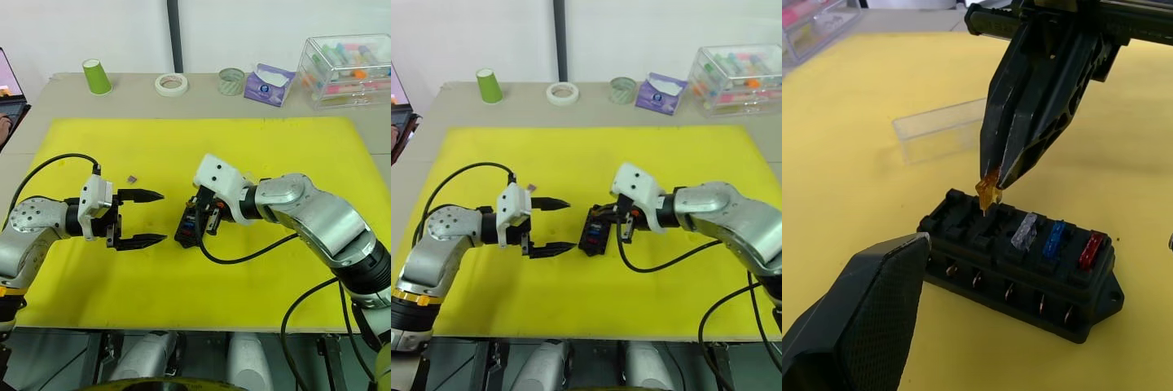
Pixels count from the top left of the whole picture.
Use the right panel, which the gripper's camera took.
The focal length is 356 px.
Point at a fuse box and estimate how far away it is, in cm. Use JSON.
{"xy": [1022, 275], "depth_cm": 15.7}
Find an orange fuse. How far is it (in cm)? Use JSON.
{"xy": [989, 192], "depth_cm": 14.9}
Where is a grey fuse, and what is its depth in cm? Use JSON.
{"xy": [1024, 231], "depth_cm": 16.3}
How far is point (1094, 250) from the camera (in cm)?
15.3
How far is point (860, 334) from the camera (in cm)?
6.2
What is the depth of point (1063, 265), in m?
0.155
